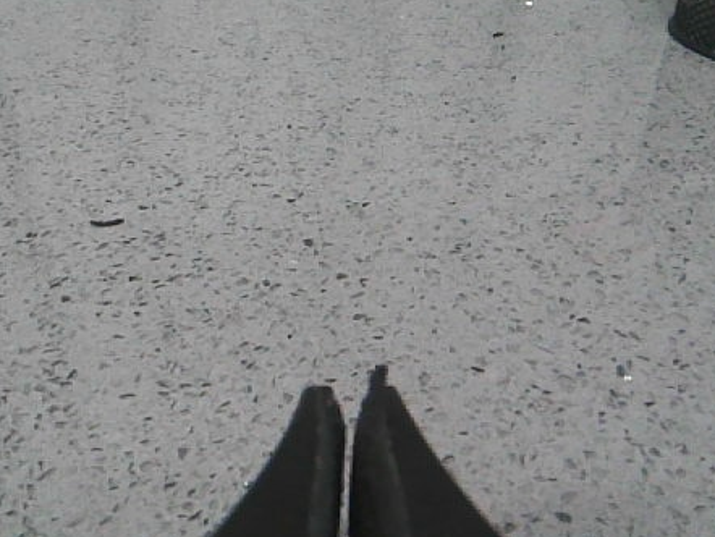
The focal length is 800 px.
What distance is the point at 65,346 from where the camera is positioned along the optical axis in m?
0.193

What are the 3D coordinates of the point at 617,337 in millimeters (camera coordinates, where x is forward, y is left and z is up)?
(196, -63, -17)

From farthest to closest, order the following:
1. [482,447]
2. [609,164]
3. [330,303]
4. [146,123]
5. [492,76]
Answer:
[492,76] > [146,123] > [609,164] > [330,303] > [482,447]

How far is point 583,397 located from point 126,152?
0.168 meters

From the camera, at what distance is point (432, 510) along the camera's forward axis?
0.269ft

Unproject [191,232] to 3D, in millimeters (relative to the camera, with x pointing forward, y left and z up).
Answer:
(230, 48, 11)

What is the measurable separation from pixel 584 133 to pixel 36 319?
18.7 cm

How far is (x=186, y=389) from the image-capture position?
18.2 centimetres

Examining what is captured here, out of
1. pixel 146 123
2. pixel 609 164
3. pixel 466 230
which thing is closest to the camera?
pixel 466 230

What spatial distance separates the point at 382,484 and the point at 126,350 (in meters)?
0.120

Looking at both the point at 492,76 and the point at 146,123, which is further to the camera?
the point at 492,76

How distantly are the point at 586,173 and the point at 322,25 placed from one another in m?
0.159

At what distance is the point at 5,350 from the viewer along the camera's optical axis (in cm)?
19.2

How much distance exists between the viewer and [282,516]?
80 millimetres

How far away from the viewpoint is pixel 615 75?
316 mm

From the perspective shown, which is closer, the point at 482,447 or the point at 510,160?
the point at 482,447

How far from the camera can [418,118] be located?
0.939 ft

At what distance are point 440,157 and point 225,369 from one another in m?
0.114

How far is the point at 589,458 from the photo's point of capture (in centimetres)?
16.8

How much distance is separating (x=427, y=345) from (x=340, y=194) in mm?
71

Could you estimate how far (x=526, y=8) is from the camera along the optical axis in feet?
1.237

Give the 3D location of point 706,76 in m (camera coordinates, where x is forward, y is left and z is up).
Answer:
(0.314, -0.137, 0.076)

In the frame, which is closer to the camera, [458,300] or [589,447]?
[589,447]
